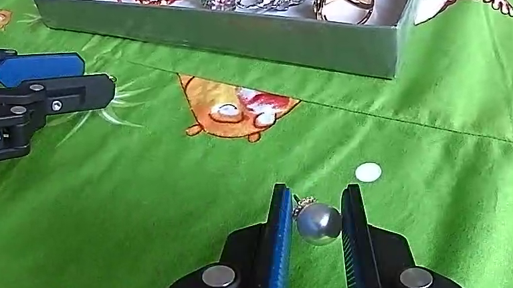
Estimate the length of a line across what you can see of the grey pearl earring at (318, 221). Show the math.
Real size: about 1.3 cm
Opposite edges: (315, 245), (321, 202)
Size in the image = sqrt((321 - 315)^2 + (245 - 202)^2) = 43 px
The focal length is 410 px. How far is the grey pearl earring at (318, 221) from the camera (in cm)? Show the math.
Depth = focal length * real size / size in the image = 410 * 1.3 / 43 = 12.4 cm
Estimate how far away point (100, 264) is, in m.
0.144
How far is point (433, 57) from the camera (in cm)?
21.1
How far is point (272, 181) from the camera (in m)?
0.168
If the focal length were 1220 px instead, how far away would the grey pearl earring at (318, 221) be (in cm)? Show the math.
Depth = focal length * real size / size in the image = 1220 * 1.3 / 43 = 36.9 cm
